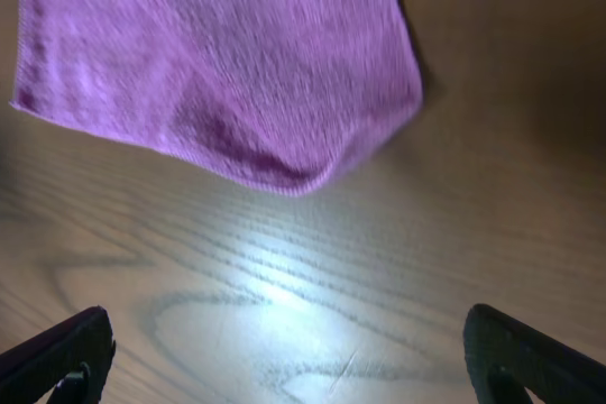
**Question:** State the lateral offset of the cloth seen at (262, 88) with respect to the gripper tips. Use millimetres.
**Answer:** Left 11mm.

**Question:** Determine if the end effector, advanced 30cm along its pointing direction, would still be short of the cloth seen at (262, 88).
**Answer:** Nope.

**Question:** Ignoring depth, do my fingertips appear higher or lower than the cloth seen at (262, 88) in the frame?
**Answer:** Lower.

